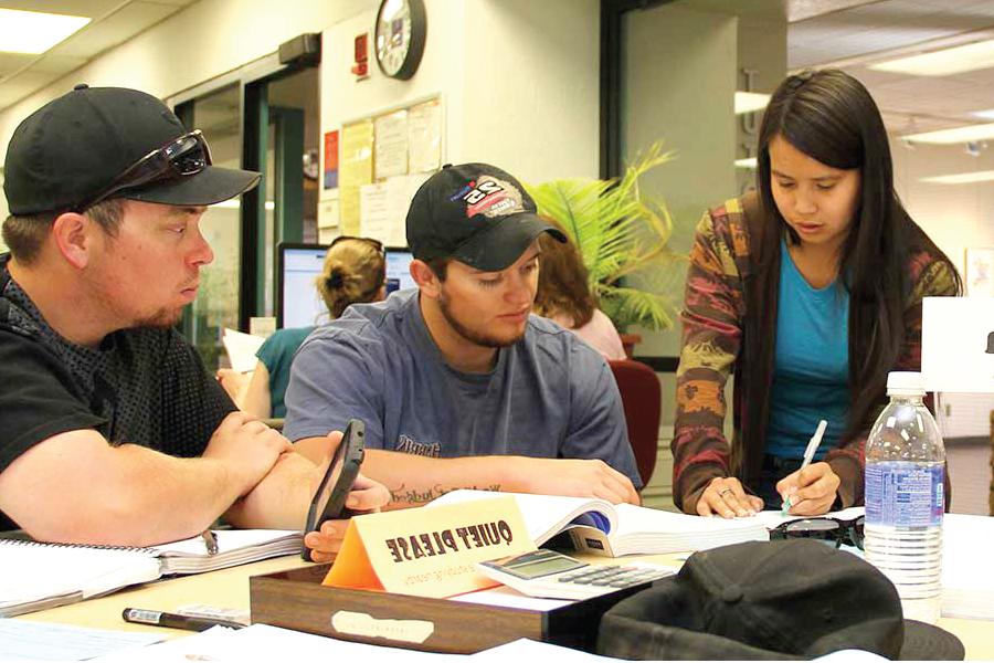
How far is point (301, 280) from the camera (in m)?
3.949
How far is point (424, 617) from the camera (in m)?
0.912
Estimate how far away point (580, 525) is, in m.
1.363
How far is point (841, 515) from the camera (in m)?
1.534
